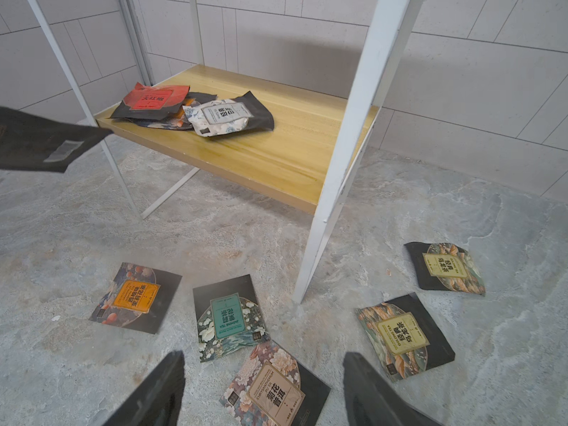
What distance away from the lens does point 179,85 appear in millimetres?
342

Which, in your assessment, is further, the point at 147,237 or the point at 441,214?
the point at 441,214

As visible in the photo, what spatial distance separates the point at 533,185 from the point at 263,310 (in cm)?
57.0

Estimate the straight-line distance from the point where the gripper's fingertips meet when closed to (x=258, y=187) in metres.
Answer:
0.142

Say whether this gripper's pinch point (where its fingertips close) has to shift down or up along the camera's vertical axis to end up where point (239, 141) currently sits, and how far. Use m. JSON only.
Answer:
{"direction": "up", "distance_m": 0.125}

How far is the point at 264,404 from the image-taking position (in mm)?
234

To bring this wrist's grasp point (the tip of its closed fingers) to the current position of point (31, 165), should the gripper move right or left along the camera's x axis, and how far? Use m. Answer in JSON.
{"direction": "left", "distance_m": 0.190}

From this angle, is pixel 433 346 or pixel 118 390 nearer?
pixel 118 390

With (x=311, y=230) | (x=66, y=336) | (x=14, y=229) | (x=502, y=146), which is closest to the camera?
(x=311, y=230)

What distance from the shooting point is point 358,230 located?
0.402m

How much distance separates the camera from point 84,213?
38.6 cm

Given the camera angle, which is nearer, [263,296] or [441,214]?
[263,296]

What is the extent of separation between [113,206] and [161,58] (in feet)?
1.733

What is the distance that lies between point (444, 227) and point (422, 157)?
195mm

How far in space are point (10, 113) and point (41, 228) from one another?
305mm

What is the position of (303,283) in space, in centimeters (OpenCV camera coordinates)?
(2.1, 7.8, 27.7)

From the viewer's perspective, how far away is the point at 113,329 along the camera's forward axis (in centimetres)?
26.7

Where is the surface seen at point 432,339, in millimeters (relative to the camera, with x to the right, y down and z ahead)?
(174, 141, 293)

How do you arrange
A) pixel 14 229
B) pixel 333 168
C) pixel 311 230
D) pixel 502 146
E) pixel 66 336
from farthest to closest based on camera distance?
pixel 502 146, pixel 14 229, pixel 66 336, pixel 311 230, pixel 333 168

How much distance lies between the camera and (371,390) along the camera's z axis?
0.233 ft

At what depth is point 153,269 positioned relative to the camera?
32.6 cm

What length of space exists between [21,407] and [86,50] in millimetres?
759

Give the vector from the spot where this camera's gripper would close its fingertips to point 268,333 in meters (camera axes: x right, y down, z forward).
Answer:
(-0.012, 0.081, 0.190)

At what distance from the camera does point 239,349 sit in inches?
10.52

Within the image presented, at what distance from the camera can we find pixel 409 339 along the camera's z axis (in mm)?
290

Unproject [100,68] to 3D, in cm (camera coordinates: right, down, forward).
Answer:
(-52.4, -38.3, 65.3)

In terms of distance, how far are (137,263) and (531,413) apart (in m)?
0.487
